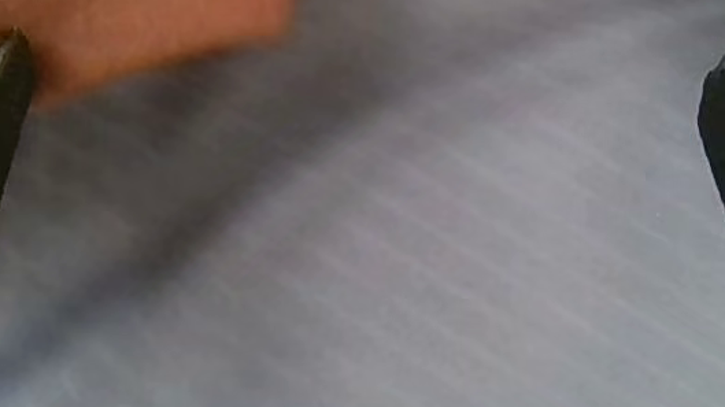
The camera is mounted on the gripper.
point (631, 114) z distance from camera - 15.4cm
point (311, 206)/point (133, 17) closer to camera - point (133, 17)
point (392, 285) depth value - 15.7cm
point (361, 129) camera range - 15.3cm
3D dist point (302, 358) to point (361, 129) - 4.0cm
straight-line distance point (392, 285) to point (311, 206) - 1.9cm
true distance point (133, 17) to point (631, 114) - 8.4cm
